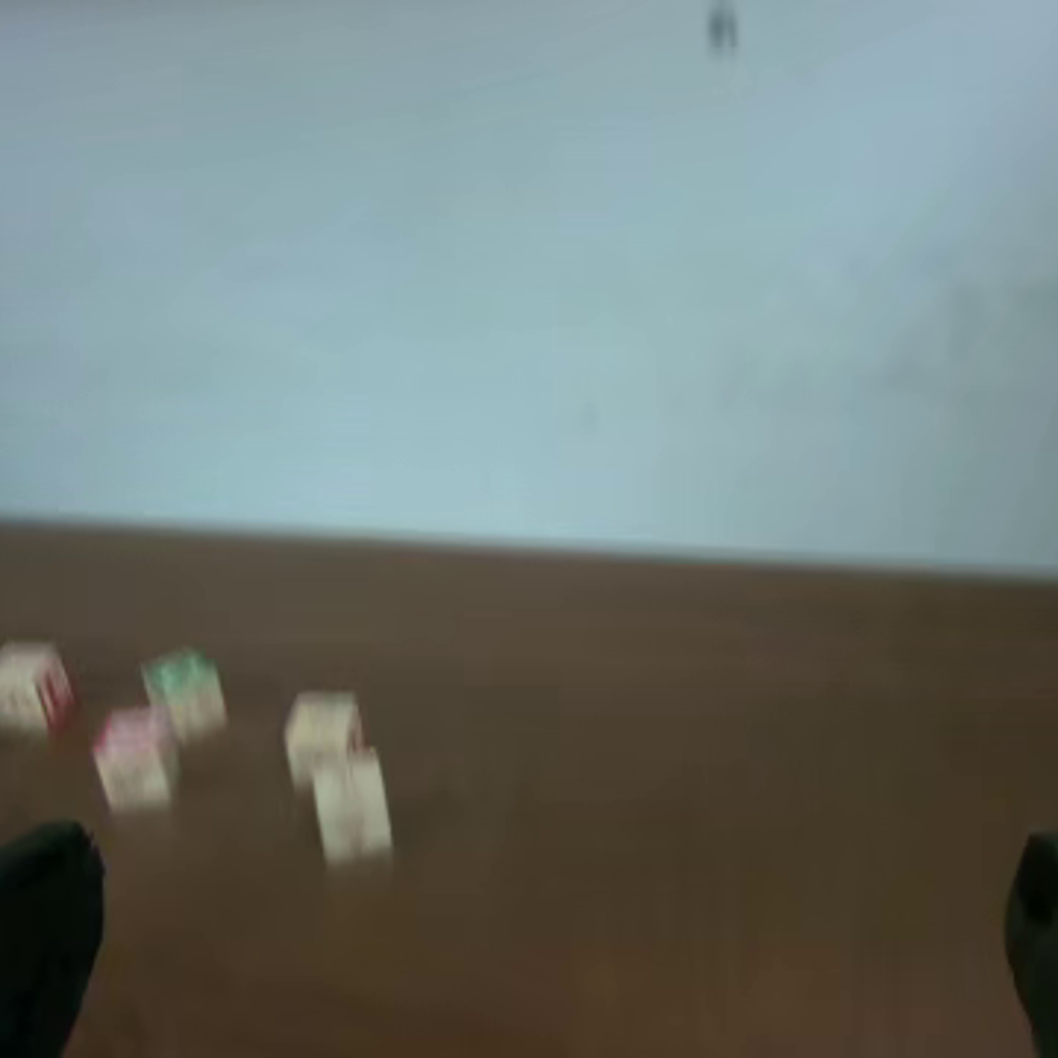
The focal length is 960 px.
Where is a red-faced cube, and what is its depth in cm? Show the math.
Location: (24, 680)
Opposite edges: (26, 645), (26, 730)
Size in pixels = 730 − 645 = 85 px
Real size ≈ 4.7 cm
Depth = focal length × real size ÷ size in pixels = 960 × 4.7 ÷ 85 = 53.1 cm
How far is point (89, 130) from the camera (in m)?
0.61
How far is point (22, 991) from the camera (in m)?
0.08
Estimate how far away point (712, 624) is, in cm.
61.0
